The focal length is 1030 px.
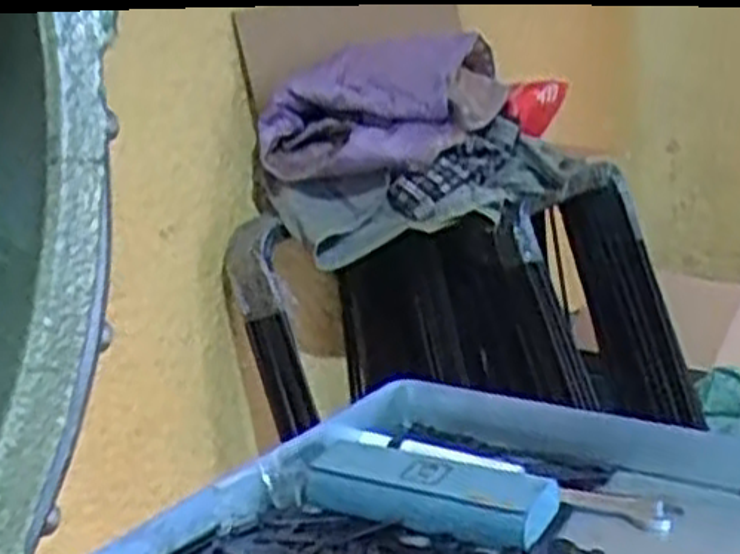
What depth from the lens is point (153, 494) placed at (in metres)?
1.558

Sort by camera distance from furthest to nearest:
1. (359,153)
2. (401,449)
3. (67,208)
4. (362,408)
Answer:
(359,153)
(362,408)
(401,449)
(67,208)

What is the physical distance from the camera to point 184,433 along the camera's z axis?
1597 mm

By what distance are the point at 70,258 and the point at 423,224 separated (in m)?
1.290

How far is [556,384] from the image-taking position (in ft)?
5.689

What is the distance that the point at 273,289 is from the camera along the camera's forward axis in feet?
4.990

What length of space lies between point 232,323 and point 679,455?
103.4cm

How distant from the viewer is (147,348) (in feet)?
5.034

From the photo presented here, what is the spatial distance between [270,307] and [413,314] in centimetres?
25.8

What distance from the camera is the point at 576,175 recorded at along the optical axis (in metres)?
1.608

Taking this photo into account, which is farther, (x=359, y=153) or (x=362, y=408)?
(x=359, y=153)

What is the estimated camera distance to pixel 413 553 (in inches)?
24.69

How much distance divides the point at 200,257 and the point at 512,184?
1.579 ft

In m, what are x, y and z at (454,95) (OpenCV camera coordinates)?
(0.123, -0.263, 1.494)

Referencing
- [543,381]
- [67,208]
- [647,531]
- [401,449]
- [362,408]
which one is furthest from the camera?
[543,381]

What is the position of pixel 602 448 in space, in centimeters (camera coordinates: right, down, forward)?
(16.0, 11.7, 70.5)

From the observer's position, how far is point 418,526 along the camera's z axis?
64.3 centimetres

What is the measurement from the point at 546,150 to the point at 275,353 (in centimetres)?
50.3

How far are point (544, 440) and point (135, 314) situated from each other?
900 millimetres

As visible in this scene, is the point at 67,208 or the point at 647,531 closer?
the point at 67,208

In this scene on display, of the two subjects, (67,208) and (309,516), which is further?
(309,516)

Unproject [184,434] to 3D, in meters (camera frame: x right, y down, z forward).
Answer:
(-0.286, 0.244, 1.597)

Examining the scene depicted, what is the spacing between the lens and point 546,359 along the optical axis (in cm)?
171.9
